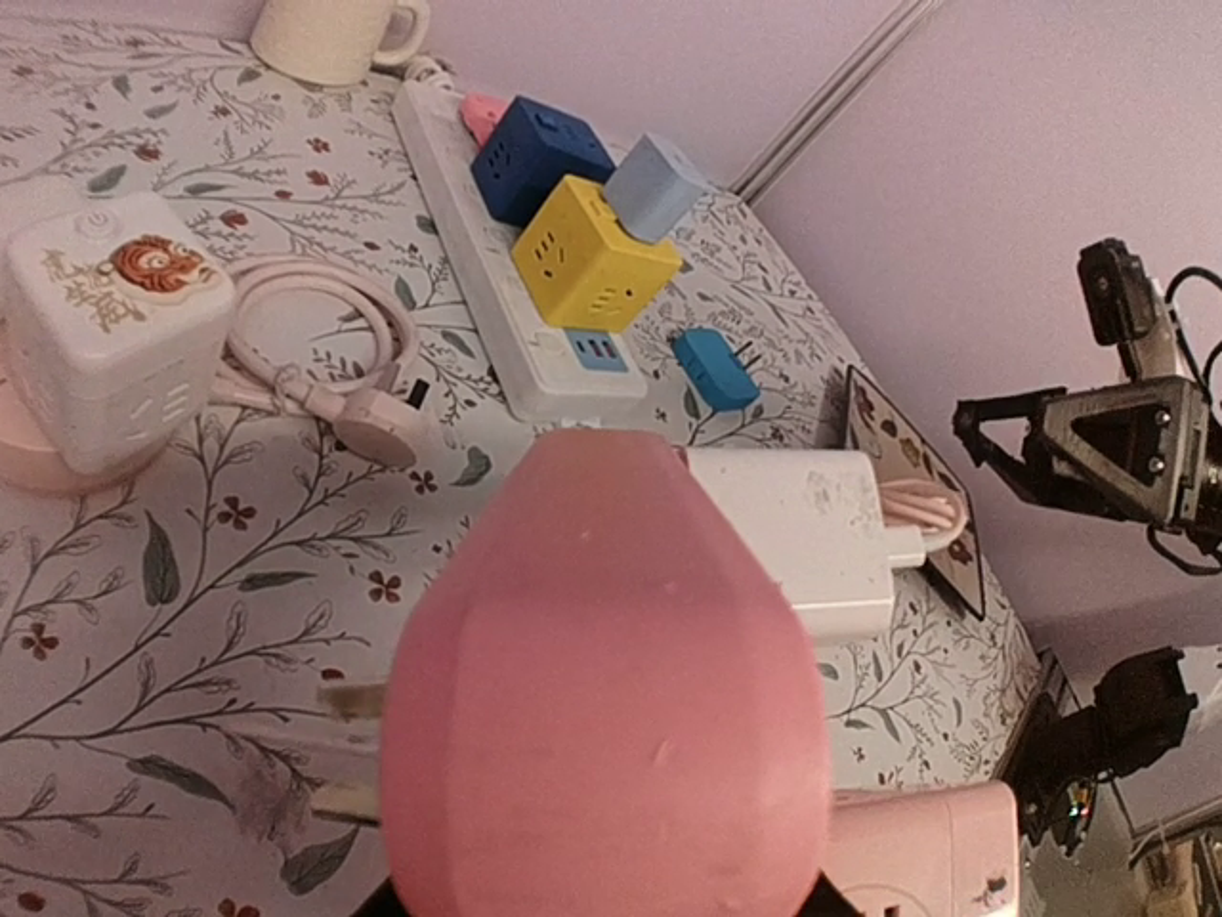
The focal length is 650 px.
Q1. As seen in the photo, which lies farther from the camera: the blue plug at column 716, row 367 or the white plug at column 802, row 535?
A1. The blue plug.

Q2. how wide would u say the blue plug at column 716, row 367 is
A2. 6.9 cm.

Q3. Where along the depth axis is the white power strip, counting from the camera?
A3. 34.9 cm.

